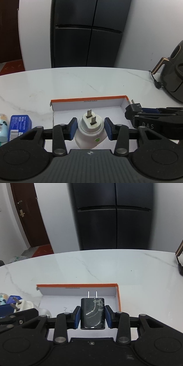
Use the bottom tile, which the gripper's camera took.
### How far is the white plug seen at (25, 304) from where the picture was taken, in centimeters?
13 centimeters

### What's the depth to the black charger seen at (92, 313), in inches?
5 inches

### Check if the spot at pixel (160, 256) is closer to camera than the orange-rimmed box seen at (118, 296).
no

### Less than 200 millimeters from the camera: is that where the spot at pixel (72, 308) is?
no

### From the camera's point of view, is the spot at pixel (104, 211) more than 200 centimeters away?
no

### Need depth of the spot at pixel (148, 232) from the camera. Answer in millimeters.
1084 millimeters

